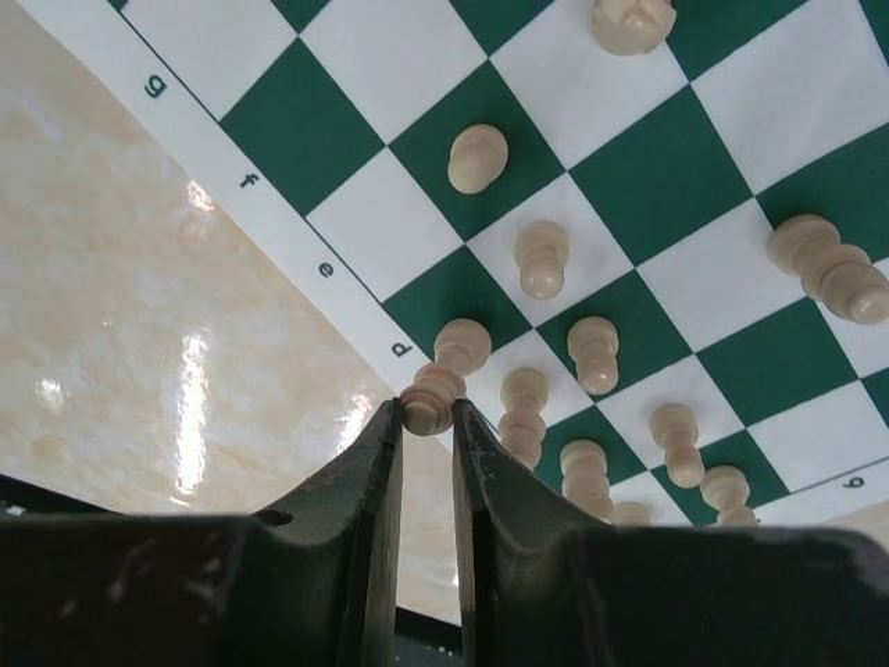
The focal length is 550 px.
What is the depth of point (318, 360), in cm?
20.4
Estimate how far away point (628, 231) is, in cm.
16.1
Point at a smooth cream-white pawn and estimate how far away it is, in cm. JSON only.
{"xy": [838, 274], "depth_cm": 12.7}
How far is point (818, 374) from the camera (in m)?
0.175
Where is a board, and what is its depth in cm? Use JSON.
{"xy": [316, 114], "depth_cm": 15.8}
